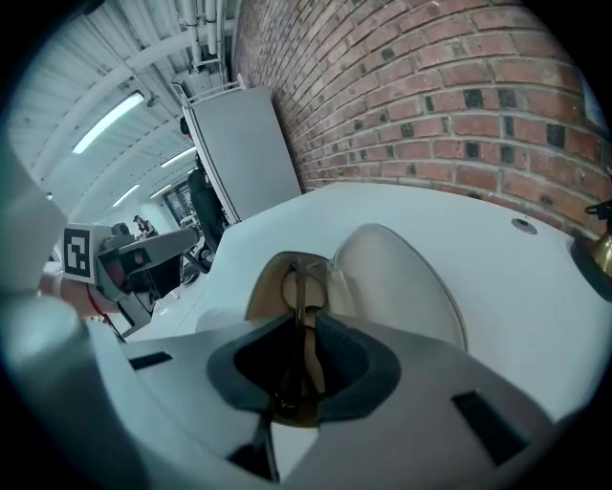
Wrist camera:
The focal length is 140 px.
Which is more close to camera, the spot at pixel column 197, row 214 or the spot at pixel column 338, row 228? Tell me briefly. The spot at pixel column 338, row 228 is closest.
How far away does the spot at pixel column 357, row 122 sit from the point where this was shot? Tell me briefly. 16.1 inches or so.
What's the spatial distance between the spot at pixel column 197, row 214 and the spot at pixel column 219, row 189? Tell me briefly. About 13.6 inches apart.
